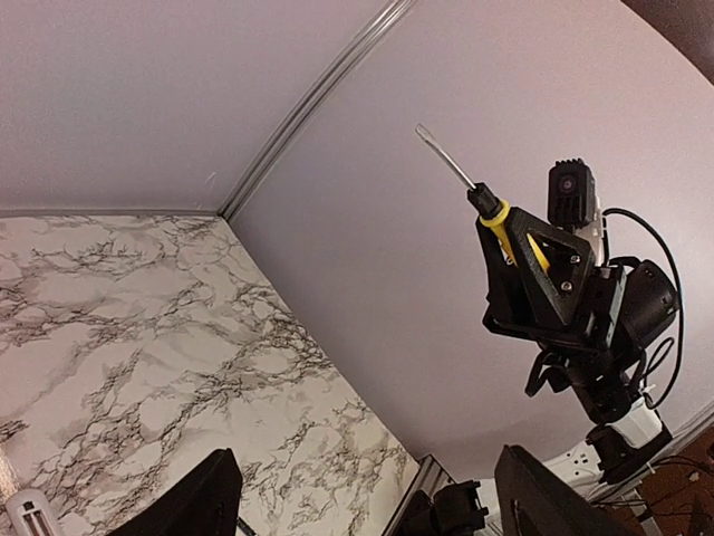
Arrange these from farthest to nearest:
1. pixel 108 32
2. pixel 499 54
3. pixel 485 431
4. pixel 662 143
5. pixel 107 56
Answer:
1. pixel 485 431
2. pixel 499 54
3. pixel 662 143
4. pixel 107 56
5. pixel 108 32

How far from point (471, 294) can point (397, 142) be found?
0.323m

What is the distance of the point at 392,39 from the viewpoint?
685 mm

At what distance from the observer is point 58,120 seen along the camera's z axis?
1.257 feet

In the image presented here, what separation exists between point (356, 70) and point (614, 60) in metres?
0.525

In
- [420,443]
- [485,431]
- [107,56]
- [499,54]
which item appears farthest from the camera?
[420,443]

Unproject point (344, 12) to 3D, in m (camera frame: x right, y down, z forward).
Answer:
(-0.038, -0.510, 0.610)

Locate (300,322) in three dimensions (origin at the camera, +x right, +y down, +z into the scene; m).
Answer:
(-0.141, 0.102, 0.827)

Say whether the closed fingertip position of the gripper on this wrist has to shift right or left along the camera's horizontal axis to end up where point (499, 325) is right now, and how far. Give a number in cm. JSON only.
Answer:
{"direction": "right", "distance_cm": 9.9}

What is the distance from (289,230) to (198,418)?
0.479 meters

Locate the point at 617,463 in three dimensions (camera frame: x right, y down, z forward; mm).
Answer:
(364, 269, 411)

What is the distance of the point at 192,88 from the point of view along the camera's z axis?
20.94 inches

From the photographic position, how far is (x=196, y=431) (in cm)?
42.9

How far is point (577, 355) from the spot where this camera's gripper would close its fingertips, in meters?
0.230

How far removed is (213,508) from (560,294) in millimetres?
217

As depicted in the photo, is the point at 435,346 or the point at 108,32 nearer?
the point at 108,32

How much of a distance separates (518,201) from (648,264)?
382mm

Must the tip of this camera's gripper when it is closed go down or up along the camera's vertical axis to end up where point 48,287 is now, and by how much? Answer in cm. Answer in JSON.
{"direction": "up", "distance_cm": 3.8}

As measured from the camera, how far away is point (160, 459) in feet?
1.190

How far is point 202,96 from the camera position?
562mm

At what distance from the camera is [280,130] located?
778mm

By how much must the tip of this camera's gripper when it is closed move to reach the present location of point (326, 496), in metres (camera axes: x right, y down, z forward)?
(-0.057, 0.273, 0.400)

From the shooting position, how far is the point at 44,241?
42.0 centimetres

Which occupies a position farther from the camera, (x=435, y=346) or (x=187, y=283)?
(x=435, y=346)

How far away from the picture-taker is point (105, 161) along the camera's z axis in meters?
0.506

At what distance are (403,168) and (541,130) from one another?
27.3 centimetres

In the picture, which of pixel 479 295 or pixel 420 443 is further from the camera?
pixel 420 443
